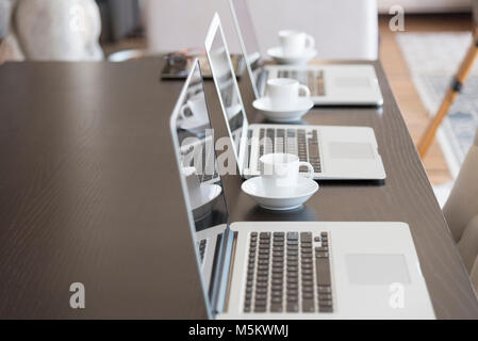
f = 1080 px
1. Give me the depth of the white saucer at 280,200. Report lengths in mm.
1550 mm, roughly.
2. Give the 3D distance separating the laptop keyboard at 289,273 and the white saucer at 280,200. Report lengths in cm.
It comes to 19.7 cm.
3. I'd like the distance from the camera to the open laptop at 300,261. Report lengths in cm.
About 140.0 cm.
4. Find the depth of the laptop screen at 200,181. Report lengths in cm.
About 142.2 cm from the camera.
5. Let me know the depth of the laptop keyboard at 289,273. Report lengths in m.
1.374 m from the camera.
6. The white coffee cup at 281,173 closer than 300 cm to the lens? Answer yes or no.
yes
